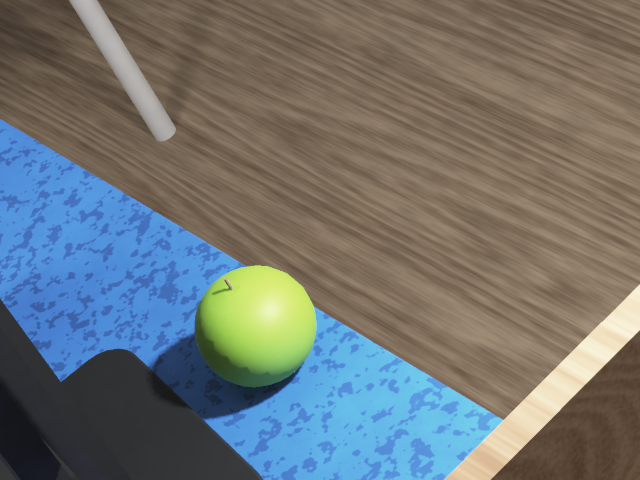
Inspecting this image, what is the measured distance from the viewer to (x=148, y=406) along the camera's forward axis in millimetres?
1583

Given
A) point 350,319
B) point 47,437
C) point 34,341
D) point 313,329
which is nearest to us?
point 47,437

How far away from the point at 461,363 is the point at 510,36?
1.650 ft

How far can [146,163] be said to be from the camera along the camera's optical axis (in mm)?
2927

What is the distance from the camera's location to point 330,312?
260.5cm

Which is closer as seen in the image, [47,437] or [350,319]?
[47,437]

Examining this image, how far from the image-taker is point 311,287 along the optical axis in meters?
2.646

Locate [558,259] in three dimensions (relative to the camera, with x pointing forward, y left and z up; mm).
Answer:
(2518, -248, -20)

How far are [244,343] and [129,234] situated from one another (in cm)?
24.6

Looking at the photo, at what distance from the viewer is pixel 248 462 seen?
1523mm

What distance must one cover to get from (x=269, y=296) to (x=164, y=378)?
0.419ft

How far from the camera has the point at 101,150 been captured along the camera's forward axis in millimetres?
2984

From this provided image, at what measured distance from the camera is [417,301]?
256.1 centimetres

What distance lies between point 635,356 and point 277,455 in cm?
45.1

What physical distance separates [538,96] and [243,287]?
48.67 inches

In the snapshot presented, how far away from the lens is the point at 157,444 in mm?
1554

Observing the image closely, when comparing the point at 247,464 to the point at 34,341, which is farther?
the point at 34,341

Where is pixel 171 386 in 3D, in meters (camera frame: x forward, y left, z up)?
(1.603, 0.098, -0.097)

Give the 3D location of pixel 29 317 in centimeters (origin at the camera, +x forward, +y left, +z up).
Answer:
(171.6, 20.6, -5.5)

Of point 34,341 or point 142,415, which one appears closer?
point 142,415

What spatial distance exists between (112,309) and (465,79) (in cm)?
117.1

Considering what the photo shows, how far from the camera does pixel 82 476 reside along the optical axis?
1414 millimetres

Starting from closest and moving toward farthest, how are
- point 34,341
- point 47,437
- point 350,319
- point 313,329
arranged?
point 47,437
point 313,329
point 34,341
point 350,319
